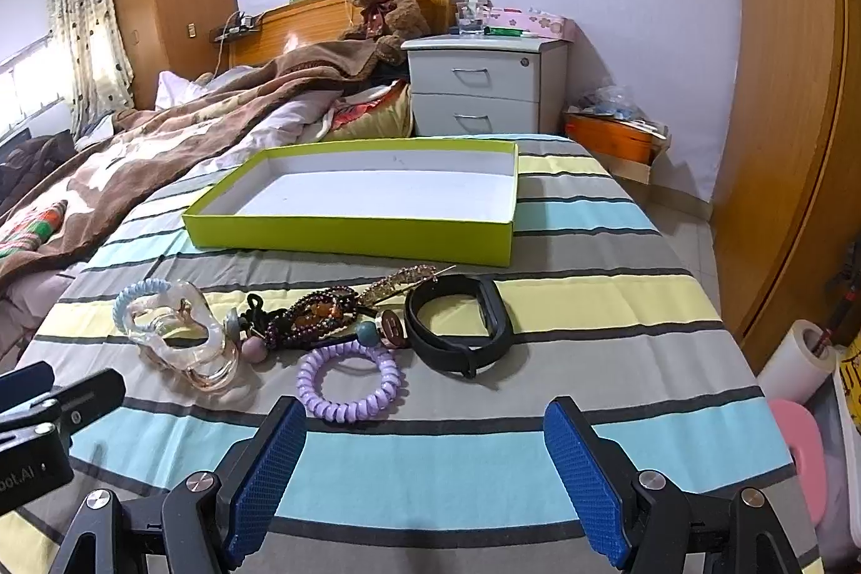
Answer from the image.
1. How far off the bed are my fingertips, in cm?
4.1
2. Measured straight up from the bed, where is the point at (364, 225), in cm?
2.7
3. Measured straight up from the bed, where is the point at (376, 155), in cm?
1.7
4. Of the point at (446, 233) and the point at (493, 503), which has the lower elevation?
point at (493, 503)
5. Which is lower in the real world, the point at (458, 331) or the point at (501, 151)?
point at (458, 331)
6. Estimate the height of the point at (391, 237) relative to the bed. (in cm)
1.8
